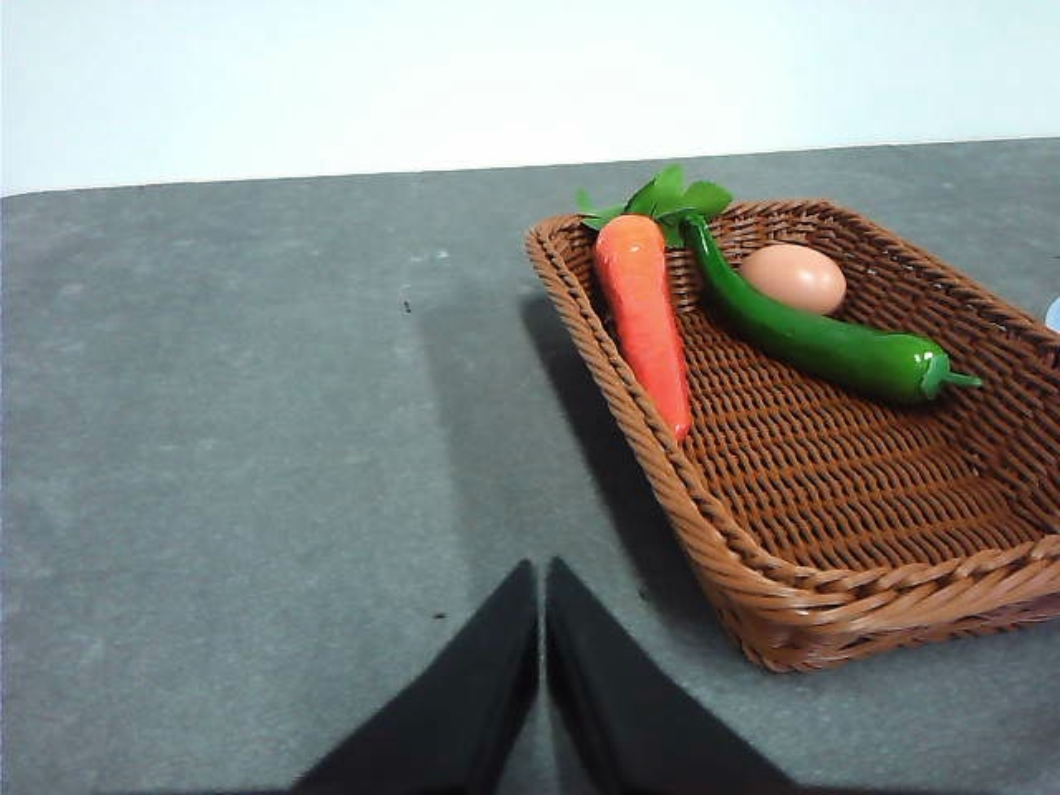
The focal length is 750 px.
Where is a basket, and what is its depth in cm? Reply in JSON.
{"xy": [795, 499], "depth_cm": 30.7}
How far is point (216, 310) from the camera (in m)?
0.471
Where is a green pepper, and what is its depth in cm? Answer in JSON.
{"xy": [812, 340], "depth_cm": 37.2}
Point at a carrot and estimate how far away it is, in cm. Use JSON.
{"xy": [646, 317], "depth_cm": 35.9}
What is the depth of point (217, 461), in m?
0.344
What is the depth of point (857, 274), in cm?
42.3
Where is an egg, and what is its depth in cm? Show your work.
Position in the image: (794, 275)
Opposite edges: (749, 257), (843, 294)
Apparent size = √((843 - 749)² + (294 - 257)²) = 101 px
True size ≈ 5.4 cm
Depth = focal length × true size / apparent size = 750 × 5.4 / 101 = 40.1 cm
